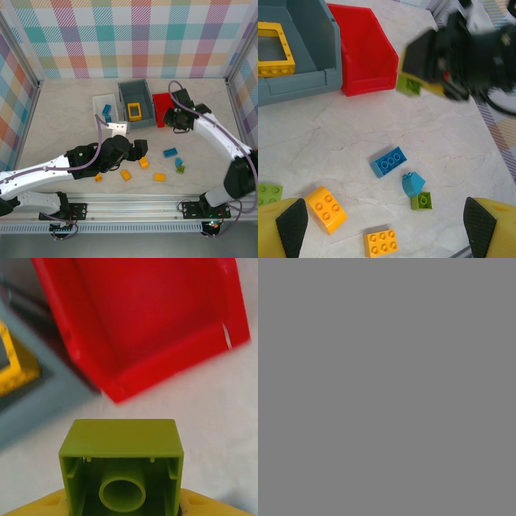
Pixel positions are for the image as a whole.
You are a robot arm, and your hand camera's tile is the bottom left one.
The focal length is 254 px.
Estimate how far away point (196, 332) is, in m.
0.191
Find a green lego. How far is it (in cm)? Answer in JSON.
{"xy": [121, 471], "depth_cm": 6.9}
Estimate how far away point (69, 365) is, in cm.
19.8
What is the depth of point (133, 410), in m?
0.250
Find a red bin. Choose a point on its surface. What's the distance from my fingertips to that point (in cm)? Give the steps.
Where the fingertips would meet: at (125, 503), depth ≈ 9.3 cm
Red bin: at (143, 317), depth ≈ 24.1 cm
Ahead = object depth − fingertip depth = 24.1 − 9.3 = 14.8 cm
Right of the fingertips ≈ 2.0 cm
Down from the fingertips ≈ -12.2 cm
Straight-line distance = √(ahead² + right² + down²) = √(14.8² + 2.0² + (-12.2)²) = 19.3 cm
